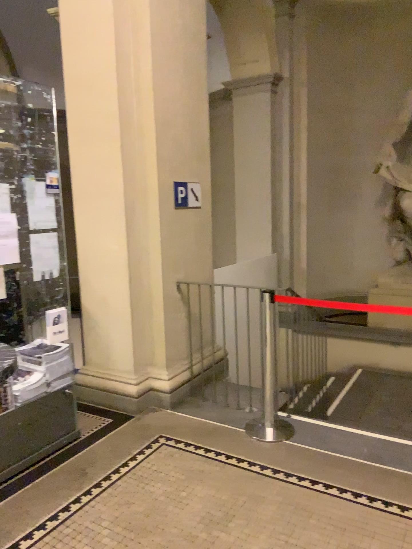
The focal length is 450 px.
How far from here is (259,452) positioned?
2.92 metres

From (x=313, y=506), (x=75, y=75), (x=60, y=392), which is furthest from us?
(x=75, y=75)

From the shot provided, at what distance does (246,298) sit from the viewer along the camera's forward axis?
11.2ft

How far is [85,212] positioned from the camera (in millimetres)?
3658

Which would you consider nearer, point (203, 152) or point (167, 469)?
point (167, 469)

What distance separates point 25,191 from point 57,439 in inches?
66.2

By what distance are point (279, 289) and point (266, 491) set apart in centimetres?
138

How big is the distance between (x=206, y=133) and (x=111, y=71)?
1.09 meters

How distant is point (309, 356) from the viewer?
157 inches

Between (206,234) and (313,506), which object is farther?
(206,234)

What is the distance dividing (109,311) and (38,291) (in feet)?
2.35

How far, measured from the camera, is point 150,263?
11.7ft

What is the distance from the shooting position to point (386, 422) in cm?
430

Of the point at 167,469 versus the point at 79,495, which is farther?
the point at 167,469

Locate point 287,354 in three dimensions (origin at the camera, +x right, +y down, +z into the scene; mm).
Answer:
(646, 669, 3561)

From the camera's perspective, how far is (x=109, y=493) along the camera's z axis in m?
2.56

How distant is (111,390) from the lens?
3734mm

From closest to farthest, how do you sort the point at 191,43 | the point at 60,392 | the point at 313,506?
the point at 313,506 → the point at 60,392 → the point at 191,43

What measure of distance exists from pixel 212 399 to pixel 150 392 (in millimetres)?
520

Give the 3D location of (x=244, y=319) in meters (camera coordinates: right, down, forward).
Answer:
(0.30, 0.39, 3.45)

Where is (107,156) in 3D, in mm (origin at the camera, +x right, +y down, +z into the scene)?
(-747, -855, 3473)

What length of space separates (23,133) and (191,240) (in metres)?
1.68

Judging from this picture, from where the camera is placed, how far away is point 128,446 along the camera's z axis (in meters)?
3.06
